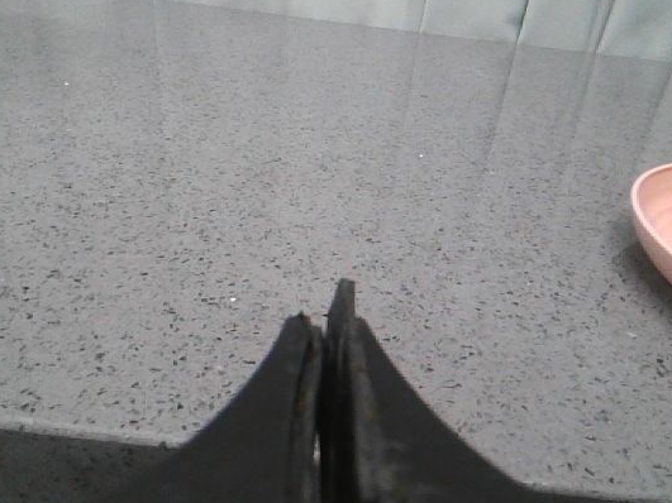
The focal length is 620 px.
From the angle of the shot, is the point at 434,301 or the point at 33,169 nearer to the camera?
the point at 434,301

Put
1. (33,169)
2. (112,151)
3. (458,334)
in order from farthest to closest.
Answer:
(112,151) > (33,169) > (458,334)

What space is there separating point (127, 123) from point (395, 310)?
8.93 inches

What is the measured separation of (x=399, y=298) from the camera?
251 mm

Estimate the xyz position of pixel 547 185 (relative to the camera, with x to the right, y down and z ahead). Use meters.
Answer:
(0.124, -0.039, 0.366)

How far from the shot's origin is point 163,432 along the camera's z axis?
0.18m

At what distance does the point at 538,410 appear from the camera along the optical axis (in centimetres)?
20.6

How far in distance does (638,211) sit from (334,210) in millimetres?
139

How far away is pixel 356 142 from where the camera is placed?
396mm

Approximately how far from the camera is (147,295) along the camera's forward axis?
23.5 centimetres

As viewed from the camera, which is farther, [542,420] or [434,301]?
[434,301]

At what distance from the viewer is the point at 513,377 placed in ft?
0.72

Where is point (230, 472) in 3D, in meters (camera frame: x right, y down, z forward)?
(-0.011, 0.023, 0.066)

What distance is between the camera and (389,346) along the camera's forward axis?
225 mm

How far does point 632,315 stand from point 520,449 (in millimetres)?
99

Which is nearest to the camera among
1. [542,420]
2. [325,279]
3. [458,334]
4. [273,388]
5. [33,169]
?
[273,388]

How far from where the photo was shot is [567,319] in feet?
0.82

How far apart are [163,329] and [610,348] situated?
165mm

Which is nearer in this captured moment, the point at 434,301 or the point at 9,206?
the point at 434,301

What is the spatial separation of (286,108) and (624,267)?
24.8 cm

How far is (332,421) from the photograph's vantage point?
108 millimetres

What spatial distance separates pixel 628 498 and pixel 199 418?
0.409ft

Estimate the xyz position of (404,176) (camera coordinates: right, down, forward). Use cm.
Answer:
(4.0, -4.4, 35.7)
